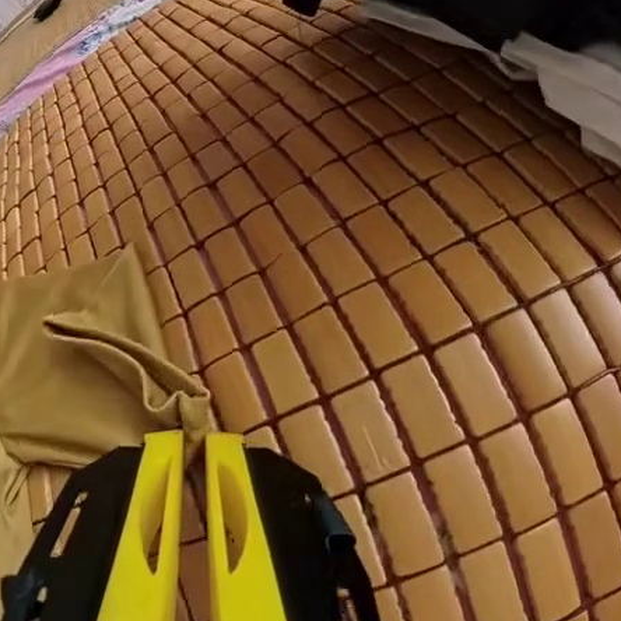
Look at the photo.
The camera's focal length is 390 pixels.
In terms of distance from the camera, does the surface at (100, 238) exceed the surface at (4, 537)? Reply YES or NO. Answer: YES
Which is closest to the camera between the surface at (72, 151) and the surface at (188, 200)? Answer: the surface at (188, 200)
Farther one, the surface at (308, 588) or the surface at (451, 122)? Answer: the surface at (451, 122)
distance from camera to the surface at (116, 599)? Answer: 49 millimeters
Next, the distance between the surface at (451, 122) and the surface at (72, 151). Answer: 274 millimeters
